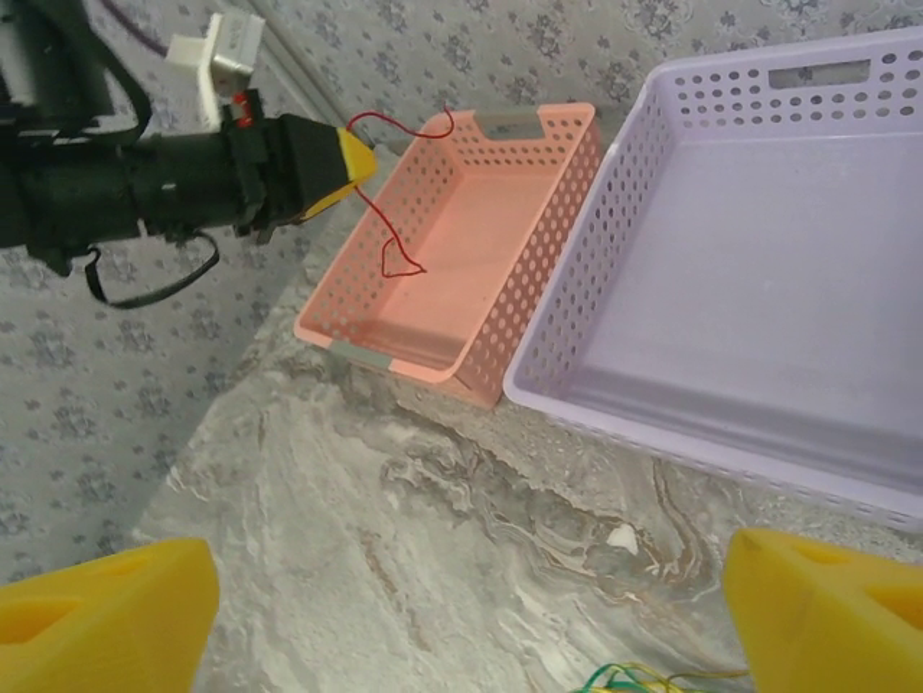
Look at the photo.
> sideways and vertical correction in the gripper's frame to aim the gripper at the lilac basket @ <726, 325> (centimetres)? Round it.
20 cm right, 9 cm down
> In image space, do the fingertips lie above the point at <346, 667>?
yes
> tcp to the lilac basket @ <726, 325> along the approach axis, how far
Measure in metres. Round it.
0.32 m
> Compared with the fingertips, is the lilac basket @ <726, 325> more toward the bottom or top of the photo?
top
